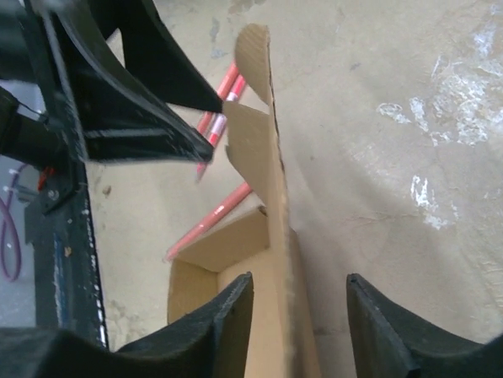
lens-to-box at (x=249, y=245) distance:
32 centimeters
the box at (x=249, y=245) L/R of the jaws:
left
